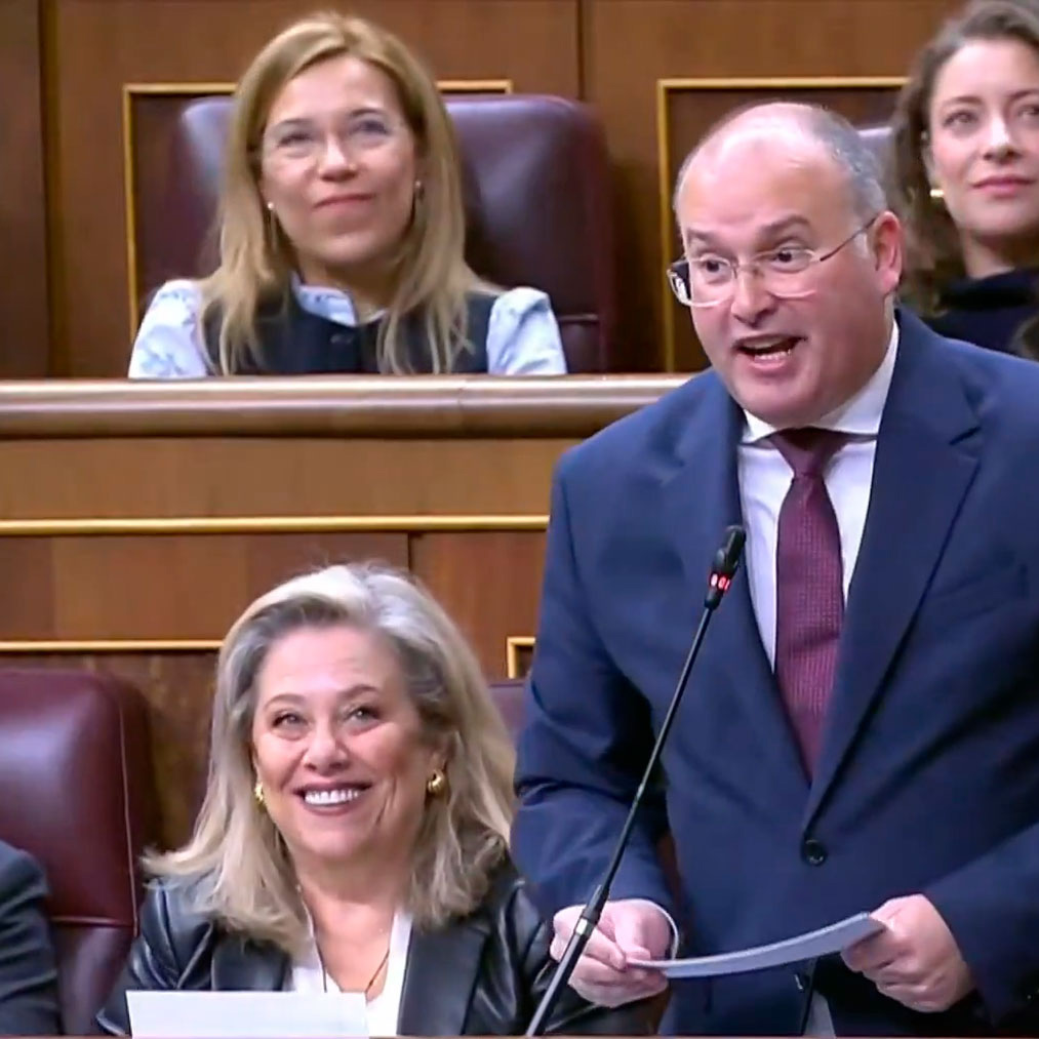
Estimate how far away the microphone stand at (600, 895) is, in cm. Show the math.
Edge pixels: (741, 526), (536, 1037)
Real span: about 40.6 cm
Span in the image = sqrt((741 - 536)^2 + (1037 - 526)^2) = 551 px
Focal length: about 18880 px
Depth = focal length * real span / span in the image = 18880 * 40.6 / 551 = 1391.2 cm
